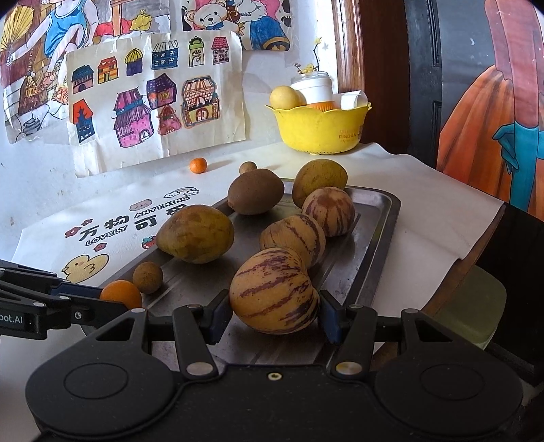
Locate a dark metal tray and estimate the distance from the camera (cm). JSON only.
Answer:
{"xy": [380, 244], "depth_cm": 19.6}

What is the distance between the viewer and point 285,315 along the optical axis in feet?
0.385

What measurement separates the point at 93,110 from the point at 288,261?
46.7 cm

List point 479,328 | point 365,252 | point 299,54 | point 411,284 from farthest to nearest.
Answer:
point 299,54
point 479,328
point 365,252
point 411,284

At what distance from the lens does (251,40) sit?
43.1 cm

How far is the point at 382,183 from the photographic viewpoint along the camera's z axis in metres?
0.352

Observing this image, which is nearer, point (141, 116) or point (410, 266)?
point (410, 266)

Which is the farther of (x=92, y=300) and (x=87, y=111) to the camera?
(x=87, y=111)

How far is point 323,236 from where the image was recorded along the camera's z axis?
0.191 meters

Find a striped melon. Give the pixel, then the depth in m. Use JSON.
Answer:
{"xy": [273, 294], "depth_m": 0.118}

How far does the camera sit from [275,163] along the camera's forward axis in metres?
0.454

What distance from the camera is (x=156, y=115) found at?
40.8 cm

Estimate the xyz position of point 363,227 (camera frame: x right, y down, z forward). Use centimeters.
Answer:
(8.9, -0.7, 24.6)

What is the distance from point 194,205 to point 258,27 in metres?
0.480

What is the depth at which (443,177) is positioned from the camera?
36.5 centimetres

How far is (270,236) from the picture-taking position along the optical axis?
186 millimetres

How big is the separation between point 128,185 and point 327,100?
421 millimetres

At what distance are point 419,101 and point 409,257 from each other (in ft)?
1.968

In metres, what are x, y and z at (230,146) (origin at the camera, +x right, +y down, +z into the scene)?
(-0.097, -0.192, 0.529)
